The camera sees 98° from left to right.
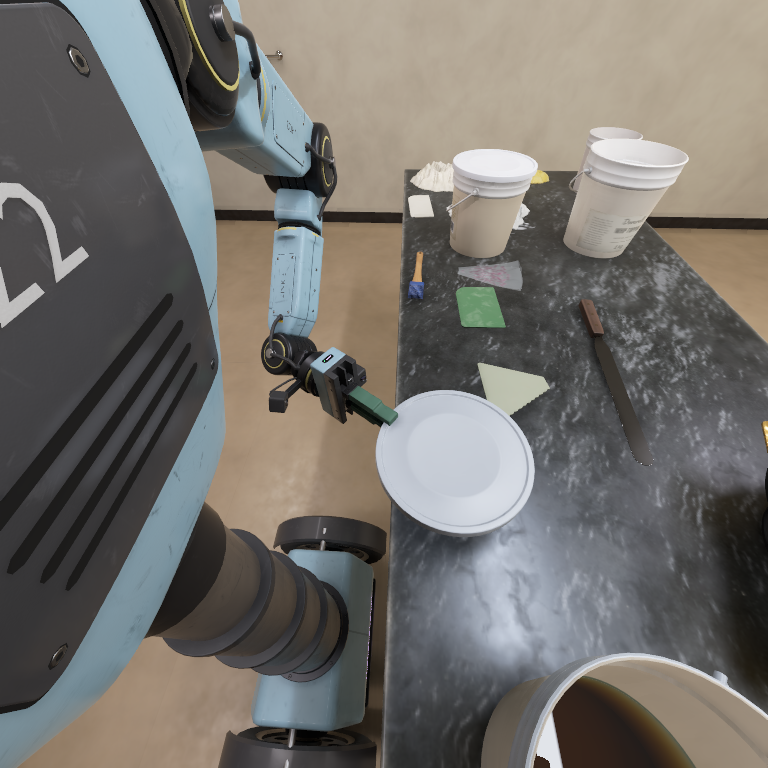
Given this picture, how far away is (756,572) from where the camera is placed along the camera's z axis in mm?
416

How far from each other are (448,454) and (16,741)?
1.260 ft

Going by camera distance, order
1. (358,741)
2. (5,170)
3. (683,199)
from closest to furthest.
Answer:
(5,170)
(358,741)
(683,199)

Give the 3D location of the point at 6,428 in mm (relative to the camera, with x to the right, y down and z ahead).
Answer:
(-81, 10, 71)

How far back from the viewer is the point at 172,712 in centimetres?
96.9

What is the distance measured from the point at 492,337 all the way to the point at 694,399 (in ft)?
1.19

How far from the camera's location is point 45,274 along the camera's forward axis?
0.254 feet

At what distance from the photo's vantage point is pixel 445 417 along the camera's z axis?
1.526 feet

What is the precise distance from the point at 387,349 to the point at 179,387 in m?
1.81

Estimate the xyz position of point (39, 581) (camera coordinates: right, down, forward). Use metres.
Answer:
(-0.087, 0.050, 0.084)

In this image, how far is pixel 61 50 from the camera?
8.1 cm

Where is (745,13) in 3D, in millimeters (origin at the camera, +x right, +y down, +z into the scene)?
(2119, -2172, 1946)

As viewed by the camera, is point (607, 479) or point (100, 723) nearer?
point (607, 479)

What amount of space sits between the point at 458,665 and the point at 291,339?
46.8 cm

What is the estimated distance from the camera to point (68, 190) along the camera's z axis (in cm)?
8.2

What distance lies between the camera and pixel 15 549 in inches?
3.00

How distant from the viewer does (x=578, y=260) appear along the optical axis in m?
0.89

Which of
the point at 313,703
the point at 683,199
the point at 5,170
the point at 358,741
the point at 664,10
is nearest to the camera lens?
the point at 5,170

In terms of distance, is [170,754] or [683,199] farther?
[683,199]

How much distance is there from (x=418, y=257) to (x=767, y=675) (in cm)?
90.1

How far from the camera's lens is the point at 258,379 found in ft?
5.89

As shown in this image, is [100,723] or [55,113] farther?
[100,723]

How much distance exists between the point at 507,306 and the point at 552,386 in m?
0.24
